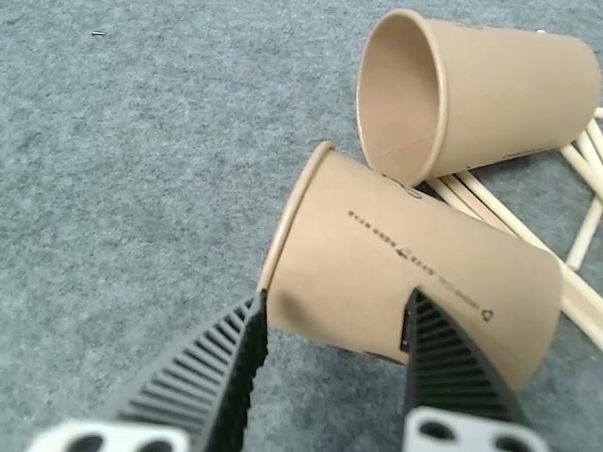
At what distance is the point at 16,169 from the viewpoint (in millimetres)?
224

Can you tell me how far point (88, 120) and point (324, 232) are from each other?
18.2 cm

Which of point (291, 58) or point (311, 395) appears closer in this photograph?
point (311, 395)

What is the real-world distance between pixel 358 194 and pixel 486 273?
0.143 ft

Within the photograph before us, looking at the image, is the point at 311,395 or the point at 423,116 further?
the point at 423,116

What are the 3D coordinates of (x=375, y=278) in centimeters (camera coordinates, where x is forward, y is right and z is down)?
(12.3, 2.2, 1.4)

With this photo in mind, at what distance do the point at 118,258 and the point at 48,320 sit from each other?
3.7 centimetres

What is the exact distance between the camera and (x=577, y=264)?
18.0cm

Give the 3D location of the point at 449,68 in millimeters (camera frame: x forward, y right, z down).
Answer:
(149, 52, -56)

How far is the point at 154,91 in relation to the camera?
0.249 meters

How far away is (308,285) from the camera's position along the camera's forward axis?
0.414ft

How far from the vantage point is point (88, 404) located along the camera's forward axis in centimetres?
16.4

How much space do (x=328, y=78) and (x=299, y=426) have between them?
186 mm

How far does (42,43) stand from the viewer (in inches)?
10.90

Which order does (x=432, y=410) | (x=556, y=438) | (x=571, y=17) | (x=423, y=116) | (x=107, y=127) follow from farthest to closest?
(x=571, y=17), (x=107, y=127), (x=423, y=116), (x=556, y=438), (x=432, y=410)

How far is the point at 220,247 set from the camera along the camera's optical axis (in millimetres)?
196

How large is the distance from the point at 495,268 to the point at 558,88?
9.7 centimetres

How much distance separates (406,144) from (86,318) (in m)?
0.165

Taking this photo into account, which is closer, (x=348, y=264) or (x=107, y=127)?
(x=348, y=264)

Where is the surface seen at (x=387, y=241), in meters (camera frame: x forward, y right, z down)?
(0.124, 0.026, 0.004)

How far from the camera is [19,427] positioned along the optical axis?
0.160 m

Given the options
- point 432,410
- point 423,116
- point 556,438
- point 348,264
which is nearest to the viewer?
point 432,410

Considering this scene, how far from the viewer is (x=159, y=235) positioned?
20.0 centimetres
